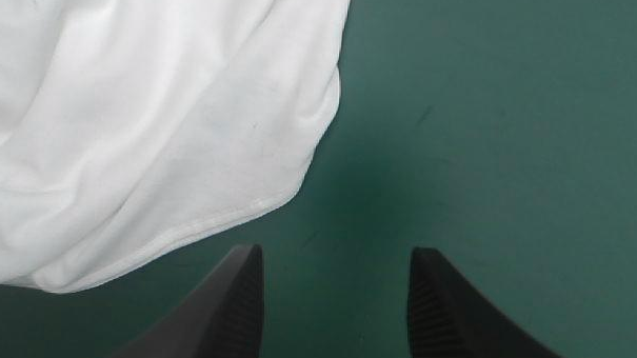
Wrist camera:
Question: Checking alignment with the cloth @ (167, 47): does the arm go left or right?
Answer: Left

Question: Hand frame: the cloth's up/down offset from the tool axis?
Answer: Up: 3 cm

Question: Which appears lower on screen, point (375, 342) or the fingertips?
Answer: Point (375, 342)

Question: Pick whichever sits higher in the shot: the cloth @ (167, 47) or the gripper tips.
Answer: The cloth @ (167, 47)

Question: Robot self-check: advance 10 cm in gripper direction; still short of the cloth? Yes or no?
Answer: Yes

